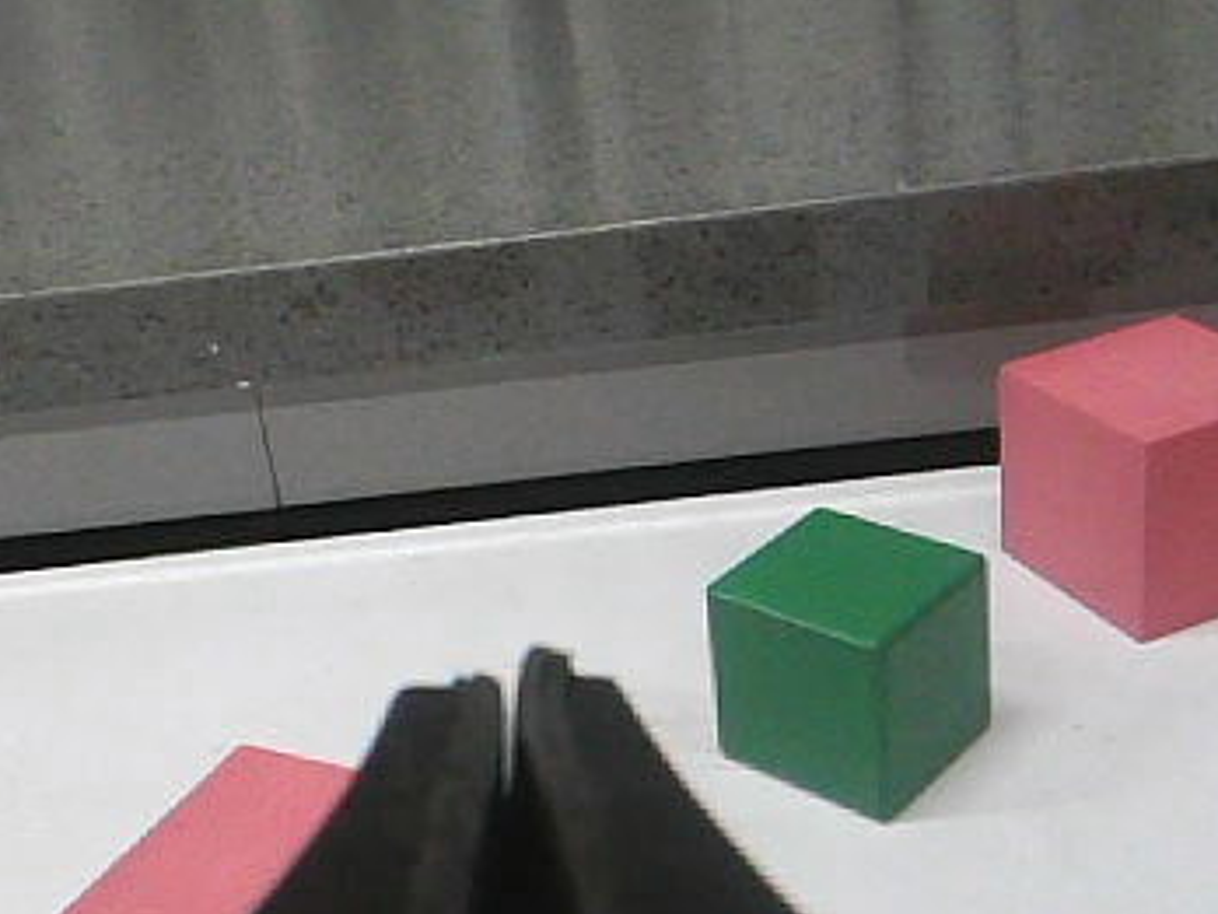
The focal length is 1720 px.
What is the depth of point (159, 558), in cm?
56.0
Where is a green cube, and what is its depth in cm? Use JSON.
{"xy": [855, 621], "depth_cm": 39.0}
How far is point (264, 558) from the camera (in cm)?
55.2
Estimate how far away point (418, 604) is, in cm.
51.6
